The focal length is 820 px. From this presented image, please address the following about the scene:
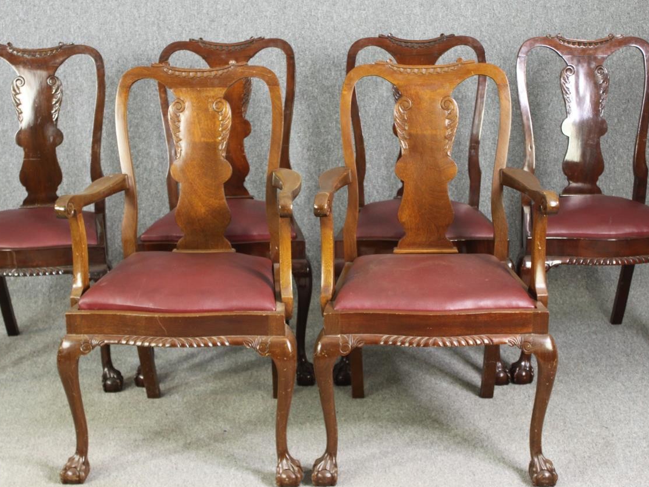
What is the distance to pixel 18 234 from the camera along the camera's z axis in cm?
259

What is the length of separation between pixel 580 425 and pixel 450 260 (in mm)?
660

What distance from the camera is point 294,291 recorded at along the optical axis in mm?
3547

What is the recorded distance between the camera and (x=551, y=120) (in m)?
3.35

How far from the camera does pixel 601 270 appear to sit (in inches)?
140

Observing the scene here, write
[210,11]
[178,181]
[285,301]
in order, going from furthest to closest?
1. [210,11]
2. [178,181]
3. [285,301]

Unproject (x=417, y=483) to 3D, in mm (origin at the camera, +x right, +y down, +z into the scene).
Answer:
(240, 619, 2117)

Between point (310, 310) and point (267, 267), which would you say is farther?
point (310, 310)

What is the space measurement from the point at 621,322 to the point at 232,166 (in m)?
1.62

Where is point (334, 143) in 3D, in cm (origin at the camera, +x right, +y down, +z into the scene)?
(4, -42, 341)

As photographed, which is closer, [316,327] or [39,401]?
[39,401]

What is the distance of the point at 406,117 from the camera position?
7.81 ft

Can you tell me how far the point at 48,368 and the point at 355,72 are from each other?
4.96ft

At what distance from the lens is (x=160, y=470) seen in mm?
2206

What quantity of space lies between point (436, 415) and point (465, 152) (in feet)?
4.23

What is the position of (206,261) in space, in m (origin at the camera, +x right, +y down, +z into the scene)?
(-0.32, 0.05, 2.24)

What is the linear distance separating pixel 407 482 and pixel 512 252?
1.62 metres

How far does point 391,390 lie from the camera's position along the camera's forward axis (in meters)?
2.66

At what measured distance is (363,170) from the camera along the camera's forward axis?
9.63 feet

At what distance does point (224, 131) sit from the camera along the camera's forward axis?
94.8 inches

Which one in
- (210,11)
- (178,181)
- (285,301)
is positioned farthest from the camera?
(210,11)

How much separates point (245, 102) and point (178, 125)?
0.54 m

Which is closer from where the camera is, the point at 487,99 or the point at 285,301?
the point at 285,301
